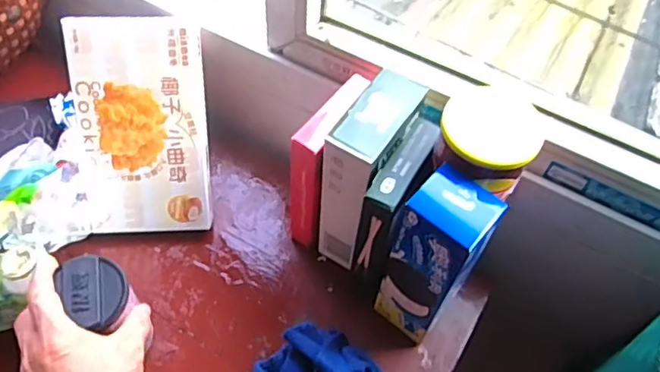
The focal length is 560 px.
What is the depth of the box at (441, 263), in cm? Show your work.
Edge pixels: (474, 182), (385, 318)
Actual size ≈ 12.9 cm
Size in the image = √((474 − 385)² + (318 − 182)²) = 163 px
Depth = focal length × actual size / size in the image = 560 × 12.9 / 163 = 44.3 cm
